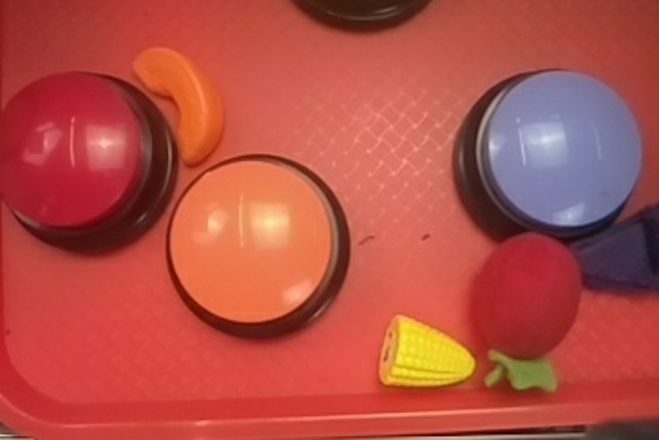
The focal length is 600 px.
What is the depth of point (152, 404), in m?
0.288
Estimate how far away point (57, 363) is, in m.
0.289
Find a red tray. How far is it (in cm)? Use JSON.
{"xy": [31, 386], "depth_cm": 28.9}
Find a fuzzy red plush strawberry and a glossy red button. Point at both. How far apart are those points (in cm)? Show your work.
Fuzzy red plush strawberry: pixel (525, 296), depth ≈ 25.2 cm
Glossy red button: pixel (75, 154), depth ≈ 25.8 cm
Gap in the image plane ≈ 20.5 cm
Depth gap = 25.8 - 25.2 = 0.6 cm
Distance = √(gap in the image plane² + depth gap²) = √(20.5² + 0.6²) = 20.5 cm
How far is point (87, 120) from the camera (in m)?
0.258
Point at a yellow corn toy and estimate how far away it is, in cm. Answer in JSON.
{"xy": [424, 355], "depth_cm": 26.7}
